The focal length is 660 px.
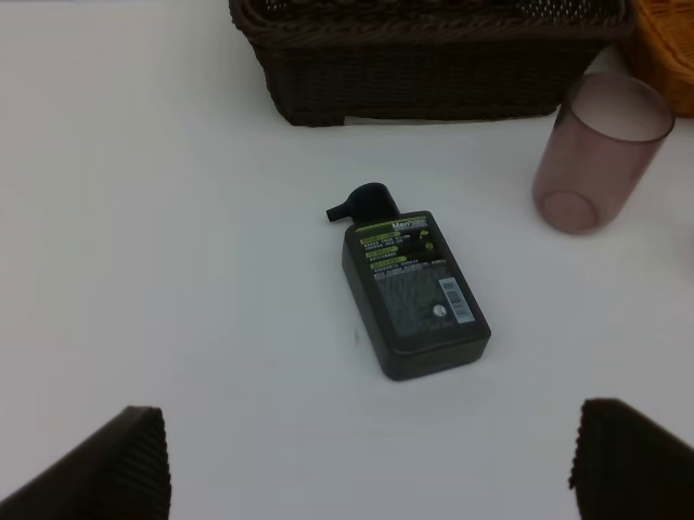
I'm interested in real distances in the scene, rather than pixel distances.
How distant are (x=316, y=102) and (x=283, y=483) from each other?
0.29m

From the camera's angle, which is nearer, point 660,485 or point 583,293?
point 660,485

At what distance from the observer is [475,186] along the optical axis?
50.7 cm

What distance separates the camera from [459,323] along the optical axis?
1.261 feet

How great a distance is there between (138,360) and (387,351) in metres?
0.15

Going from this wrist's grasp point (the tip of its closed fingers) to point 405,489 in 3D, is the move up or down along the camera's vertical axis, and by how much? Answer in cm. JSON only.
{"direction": "down", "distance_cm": 9.3}

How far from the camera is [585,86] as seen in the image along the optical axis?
43.1 centimetres

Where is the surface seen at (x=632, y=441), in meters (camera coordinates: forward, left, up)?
(0.100, -0.042, -0.027)

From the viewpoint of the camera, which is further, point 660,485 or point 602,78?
point 602,78

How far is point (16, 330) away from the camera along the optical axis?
0.41 metres

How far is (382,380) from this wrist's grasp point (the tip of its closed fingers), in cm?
27.9

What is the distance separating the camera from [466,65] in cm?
48.7

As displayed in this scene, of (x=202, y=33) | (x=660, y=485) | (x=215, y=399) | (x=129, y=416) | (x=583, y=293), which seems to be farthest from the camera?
(x=202, y=33)

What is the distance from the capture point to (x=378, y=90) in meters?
0.50

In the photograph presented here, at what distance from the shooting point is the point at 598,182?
1.417 ft

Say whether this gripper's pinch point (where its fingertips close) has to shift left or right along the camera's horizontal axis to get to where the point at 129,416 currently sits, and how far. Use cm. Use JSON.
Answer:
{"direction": "left", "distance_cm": 4.2}

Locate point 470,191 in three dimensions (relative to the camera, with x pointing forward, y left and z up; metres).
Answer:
(0.504, -0.090, 0.055)

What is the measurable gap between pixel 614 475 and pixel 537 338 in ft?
1.08

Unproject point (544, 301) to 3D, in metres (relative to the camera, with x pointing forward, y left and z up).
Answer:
(0.444, -0.130, -0.026)

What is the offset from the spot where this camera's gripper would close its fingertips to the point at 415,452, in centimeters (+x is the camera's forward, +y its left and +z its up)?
(25.0, -3.3, -7.7)

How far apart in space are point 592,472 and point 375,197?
1.169ft

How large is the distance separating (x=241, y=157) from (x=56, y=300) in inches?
6.77

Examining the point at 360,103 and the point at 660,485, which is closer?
the point at 660,485

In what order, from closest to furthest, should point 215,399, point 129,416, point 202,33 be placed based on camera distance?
point 129,416, point 215,399, point 202,33

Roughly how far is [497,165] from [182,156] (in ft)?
0.81

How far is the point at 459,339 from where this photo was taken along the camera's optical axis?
14.95 inches

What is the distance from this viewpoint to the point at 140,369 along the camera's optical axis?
0.40 m
